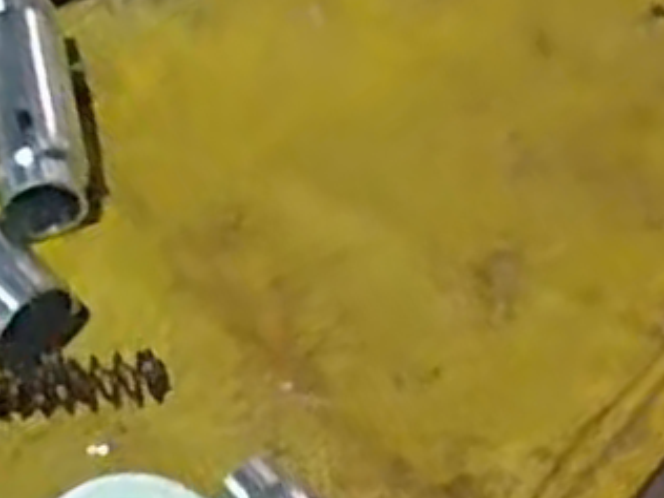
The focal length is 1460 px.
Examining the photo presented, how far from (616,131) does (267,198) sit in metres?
0.094

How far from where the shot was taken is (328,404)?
1.131 ft

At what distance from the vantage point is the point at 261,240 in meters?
0.373

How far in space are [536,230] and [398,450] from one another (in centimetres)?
7.2

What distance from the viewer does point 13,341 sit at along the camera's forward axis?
1.123 feet

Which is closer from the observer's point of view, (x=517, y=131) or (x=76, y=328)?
(x=76, y=328)

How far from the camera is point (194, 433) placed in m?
0.339

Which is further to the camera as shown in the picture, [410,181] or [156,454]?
[410,181]

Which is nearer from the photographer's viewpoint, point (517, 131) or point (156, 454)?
point (156, 454)

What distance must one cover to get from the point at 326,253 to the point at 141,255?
4.7cm

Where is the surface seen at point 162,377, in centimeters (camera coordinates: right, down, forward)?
(-4.1, 3.1, 34.8)

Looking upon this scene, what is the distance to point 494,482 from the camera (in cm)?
33.1

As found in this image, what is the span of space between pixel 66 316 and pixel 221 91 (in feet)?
0.281

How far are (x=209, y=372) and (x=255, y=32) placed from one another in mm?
109

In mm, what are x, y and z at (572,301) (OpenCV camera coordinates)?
(59, 13, 360)

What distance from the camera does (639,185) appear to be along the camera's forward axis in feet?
1.250

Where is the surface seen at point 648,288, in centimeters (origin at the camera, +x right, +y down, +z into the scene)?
(7.7, 1.0, 36.0)

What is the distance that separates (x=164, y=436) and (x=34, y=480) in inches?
1.27

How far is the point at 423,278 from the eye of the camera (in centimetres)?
36.6

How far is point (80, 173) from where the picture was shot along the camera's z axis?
0.365 metres

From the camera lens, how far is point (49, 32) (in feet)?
1.276
